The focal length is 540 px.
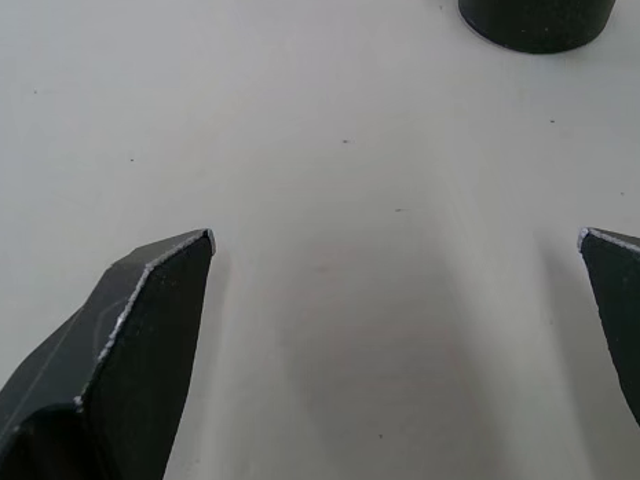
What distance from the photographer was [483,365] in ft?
0.35

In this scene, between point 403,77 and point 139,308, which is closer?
point 139,308

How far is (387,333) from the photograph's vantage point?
113 millimetres

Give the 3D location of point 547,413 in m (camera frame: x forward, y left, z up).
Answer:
(0.101, -0.044, -0.033)

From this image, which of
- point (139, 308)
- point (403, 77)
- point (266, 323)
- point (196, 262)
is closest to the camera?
point (139, 308)

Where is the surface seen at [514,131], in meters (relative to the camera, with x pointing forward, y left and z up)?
(0.140, -0.052, 0.029)

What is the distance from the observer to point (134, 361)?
6.8 centimetres

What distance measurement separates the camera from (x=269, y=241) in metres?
0.13

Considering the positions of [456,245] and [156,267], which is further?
[456,245]

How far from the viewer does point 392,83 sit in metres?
0.16

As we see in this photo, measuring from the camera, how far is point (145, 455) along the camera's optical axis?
71 mm

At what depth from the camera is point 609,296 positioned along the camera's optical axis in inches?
3.43

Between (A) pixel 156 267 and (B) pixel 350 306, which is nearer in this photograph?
(A) pixel 156 267

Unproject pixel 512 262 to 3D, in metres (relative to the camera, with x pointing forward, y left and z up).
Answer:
(0.119, -0.044, -0.005)

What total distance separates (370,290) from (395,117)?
5.5 centimetres

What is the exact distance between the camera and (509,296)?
115mm

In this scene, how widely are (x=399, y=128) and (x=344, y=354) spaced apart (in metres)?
0.07

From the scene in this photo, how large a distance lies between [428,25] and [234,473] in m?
0.14

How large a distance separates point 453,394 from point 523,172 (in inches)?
2.37

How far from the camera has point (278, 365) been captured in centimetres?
11.2

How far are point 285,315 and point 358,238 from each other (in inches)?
0.99

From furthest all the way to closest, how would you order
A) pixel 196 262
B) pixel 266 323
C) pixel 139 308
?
pixel 266 323 → pixel 196 262 → pixel 139 308

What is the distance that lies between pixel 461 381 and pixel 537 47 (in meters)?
0.11
